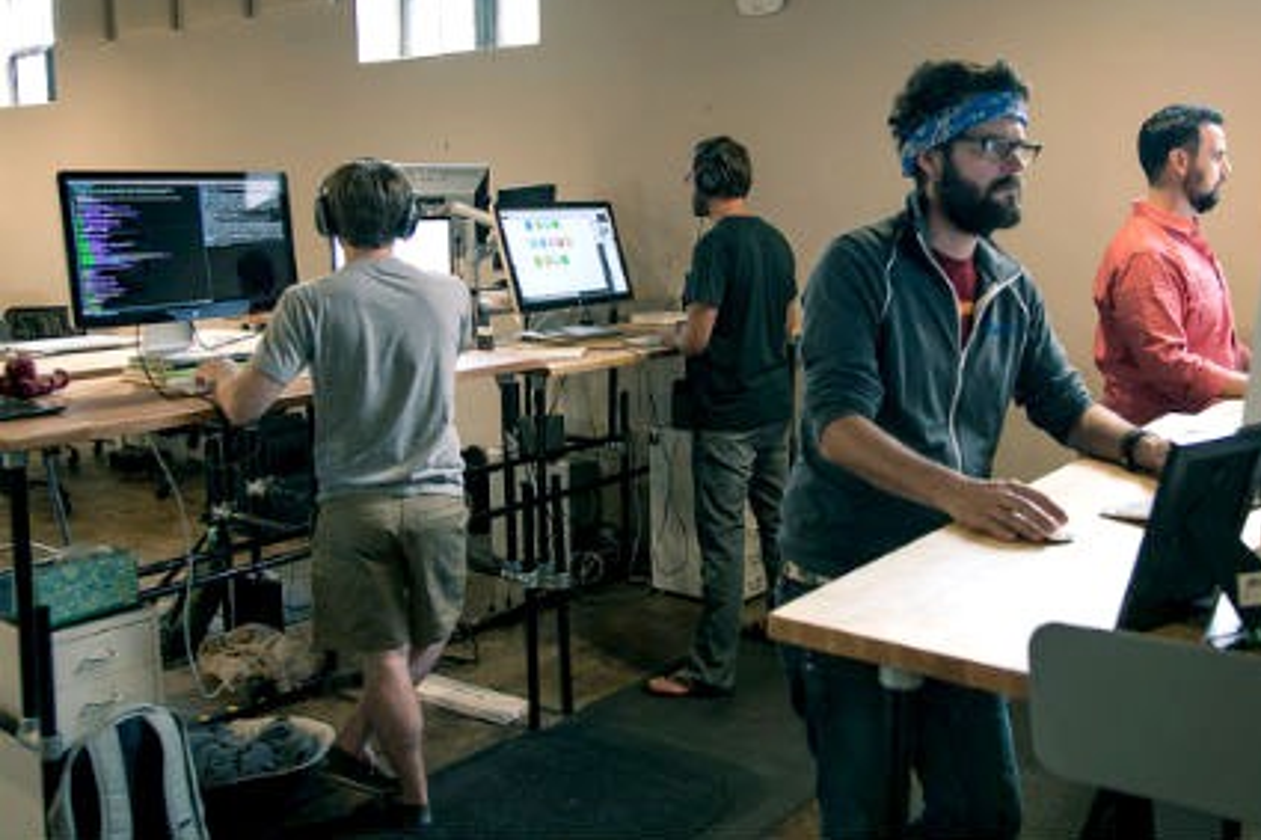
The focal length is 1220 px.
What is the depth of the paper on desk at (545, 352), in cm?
368.8
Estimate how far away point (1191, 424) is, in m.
2.350
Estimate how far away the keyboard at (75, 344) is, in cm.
374.2
